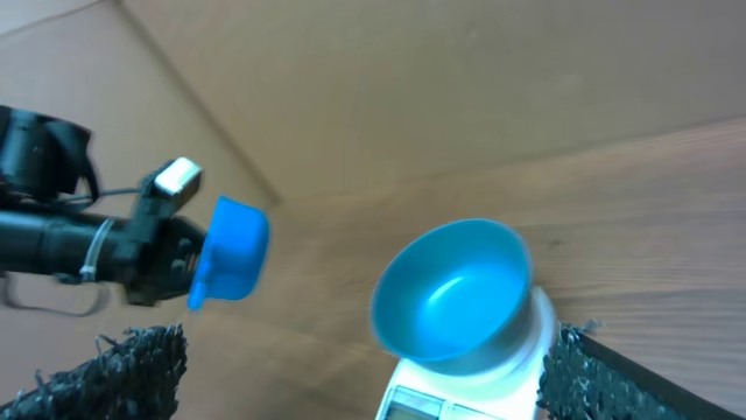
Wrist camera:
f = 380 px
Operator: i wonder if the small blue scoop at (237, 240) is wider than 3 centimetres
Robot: Yes.
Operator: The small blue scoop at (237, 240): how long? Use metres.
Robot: 0.079 metres.
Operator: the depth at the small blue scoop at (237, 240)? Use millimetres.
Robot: 306 millimetres.
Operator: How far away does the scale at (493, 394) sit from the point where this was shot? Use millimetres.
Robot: 342 millimetres.
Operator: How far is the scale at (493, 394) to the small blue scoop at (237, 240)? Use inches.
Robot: 10.4 inches.
